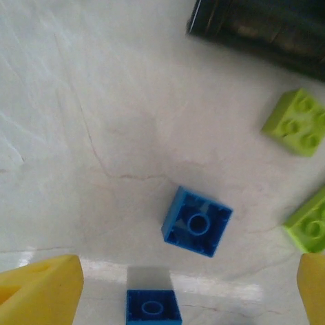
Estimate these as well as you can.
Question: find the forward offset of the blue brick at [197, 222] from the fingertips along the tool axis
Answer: about 6.6cm

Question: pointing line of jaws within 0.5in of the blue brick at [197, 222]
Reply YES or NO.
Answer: NO

